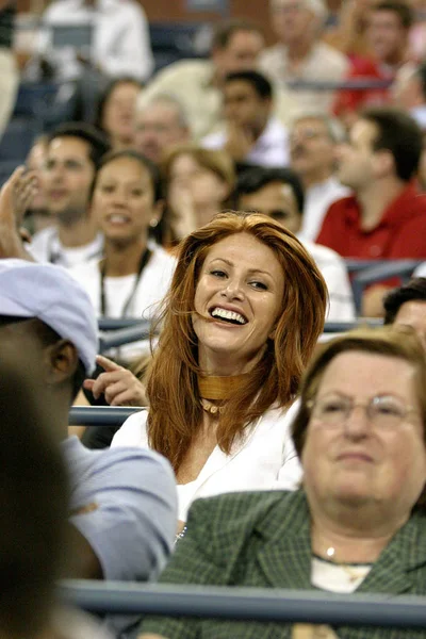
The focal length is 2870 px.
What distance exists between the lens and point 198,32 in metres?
23.2

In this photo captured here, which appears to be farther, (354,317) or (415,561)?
(354,317)

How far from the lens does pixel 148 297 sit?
10047 millimetres

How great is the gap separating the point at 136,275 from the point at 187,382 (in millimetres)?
3667

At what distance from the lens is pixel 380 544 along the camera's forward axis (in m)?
4.83

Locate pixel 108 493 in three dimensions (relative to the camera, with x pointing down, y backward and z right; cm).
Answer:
(29, -483, -18)

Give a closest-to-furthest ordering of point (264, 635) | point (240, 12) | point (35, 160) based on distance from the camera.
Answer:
1. point (264, 635)
2. point (35, 160)
3. point (240, 12)

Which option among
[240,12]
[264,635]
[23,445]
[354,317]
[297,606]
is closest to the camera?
[23,445]

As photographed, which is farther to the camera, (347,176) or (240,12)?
(240,12)

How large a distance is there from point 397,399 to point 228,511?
38 cm

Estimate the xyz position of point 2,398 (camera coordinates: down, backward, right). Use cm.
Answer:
(9, -309, -23)

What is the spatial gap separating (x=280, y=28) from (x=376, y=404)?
1375 cm

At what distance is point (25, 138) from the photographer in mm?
19016

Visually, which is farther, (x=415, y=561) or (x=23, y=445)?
(x=415, y=561)

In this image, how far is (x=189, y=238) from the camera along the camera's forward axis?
6.87 m

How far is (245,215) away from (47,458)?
392 cm

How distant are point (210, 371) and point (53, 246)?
208 inches

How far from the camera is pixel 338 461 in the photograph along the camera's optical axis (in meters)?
4.71

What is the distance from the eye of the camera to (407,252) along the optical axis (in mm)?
12141

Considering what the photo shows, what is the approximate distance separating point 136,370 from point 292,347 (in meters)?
1.10

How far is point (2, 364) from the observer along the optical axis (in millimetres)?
3408

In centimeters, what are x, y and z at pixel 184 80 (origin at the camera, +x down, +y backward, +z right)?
(-148, -1772, -17)

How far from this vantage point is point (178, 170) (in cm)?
1202
